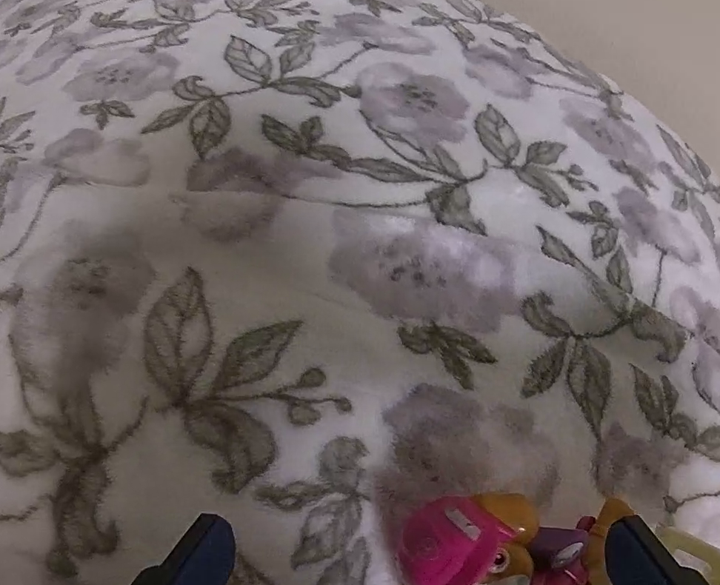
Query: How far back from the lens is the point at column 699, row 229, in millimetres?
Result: 241
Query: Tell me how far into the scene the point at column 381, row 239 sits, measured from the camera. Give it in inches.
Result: 6.8
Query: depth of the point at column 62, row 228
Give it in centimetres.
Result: 16.3
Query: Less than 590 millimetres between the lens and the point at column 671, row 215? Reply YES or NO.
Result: YES.
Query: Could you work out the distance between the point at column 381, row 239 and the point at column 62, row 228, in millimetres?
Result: 135
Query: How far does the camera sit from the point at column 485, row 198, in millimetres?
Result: 206
